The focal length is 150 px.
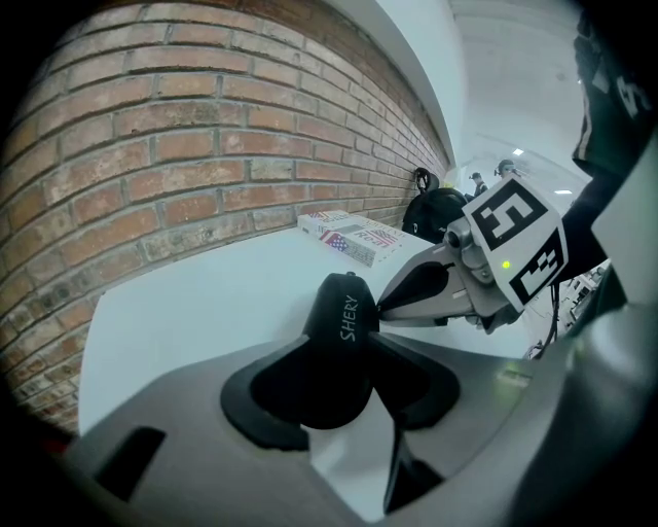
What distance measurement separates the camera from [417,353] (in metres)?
0.063

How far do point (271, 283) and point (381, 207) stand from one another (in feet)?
2.410

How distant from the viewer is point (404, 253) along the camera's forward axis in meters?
0.370

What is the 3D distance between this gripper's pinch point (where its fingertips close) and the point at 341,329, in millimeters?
2

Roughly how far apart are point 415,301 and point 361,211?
1.896 feet

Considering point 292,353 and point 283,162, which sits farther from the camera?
point 283,162

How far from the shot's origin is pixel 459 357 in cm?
5.2

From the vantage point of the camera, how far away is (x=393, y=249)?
0.352 metres

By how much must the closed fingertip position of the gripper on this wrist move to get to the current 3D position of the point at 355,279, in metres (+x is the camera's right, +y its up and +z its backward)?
(0.014, 0.036, -0.040)

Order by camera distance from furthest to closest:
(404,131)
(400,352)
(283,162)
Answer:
(404,131) > (283,162) > (400,352)

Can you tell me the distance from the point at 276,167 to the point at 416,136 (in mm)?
986

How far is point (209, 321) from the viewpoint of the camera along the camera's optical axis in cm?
15.9

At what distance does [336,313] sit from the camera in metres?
0.121

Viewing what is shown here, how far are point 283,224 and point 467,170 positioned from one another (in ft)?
10.907

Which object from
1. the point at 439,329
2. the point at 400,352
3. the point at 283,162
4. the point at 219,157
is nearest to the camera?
the point at 400,352

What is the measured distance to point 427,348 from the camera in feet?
0.217

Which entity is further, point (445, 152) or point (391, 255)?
point (445, 152)

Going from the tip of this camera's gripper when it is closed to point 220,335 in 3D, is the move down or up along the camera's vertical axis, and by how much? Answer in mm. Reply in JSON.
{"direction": "down", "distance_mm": 33}

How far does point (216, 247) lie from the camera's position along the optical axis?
0.300 meters

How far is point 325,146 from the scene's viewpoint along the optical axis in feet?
1.275

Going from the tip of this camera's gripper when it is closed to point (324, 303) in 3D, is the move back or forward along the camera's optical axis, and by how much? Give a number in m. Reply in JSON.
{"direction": "forward", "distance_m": 0.021}

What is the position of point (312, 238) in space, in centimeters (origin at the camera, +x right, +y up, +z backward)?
(-5.3, 5.8, -38.7)

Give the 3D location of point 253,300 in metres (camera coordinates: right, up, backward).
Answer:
(-0.113, -0.055, -0.204)

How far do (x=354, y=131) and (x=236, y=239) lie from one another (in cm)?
49.6

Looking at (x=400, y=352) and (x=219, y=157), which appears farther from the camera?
(x=219, y=157)

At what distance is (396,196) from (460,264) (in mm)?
881

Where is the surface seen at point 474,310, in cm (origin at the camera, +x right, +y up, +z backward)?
(11.8, -4.1, -10.0)
